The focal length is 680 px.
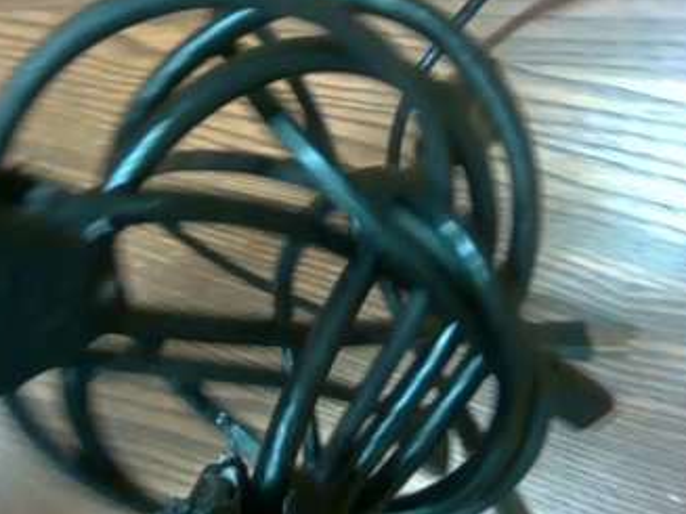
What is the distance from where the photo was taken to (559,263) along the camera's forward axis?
0.869ft

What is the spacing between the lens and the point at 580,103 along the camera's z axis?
0.866 feet

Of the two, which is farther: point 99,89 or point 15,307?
point 99,89

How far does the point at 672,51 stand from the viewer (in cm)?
25.3

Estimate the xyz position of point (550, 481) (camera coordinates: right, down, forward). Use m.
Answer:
(0.077, 0.084, 0.264)

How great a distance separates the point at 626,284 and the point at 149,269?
0.21m

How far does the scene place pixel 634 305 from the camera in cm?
25.5

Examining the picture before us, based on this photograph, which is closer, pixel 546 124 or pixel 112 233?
pixel 112 233

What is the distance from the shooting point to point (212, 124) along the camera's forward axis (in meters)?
0.33

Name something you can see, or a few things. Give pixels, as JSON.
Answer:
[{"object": "coil", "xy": [303, 152]}]

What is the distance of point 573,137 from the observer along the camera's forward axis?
26.4 cm

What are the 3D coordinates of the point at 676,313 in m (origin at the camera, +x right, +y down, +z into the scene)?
(0.116, 0.020, 0.250)

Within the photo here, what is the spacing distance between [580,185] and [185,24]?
7.93 inches

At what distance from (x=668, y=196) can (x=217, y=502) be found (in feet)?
0.73

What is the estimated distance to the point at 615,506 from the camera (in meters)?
0.26

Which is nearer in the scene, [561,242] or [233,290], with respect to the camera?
[561,242]

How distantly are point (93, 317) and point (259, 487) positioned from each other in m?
0.03

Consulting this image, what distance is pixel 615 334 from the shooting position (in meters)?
0.26
